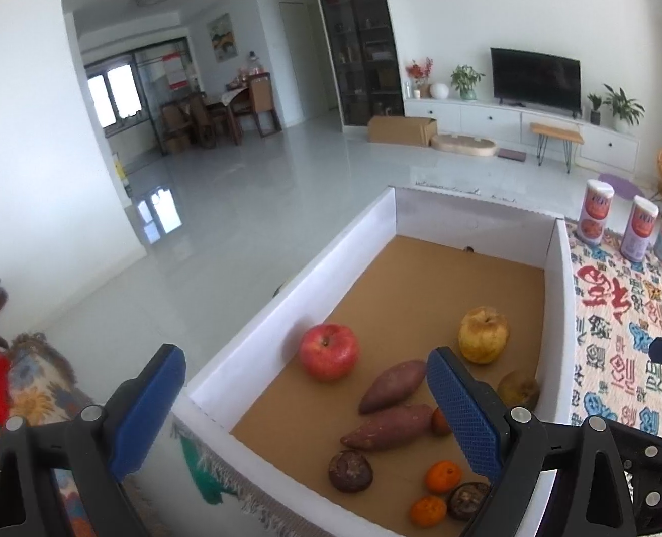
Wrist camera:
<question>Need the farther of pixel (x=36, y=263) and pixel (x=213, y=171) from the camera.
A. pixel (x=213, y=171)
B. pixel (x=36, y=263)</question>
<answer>A</answer>
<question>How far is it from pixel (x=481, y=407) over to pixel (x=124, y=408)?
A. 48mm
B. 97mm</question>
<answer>B</answer>
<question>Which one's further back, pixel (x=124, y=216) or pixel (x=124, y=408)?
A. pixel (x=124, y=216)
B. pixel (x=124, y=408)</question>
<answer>A</answer>
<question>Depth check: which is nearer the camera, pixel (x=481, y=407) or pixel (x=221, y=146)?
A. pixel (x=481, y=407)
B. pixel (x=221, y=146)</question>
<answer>A</answer>
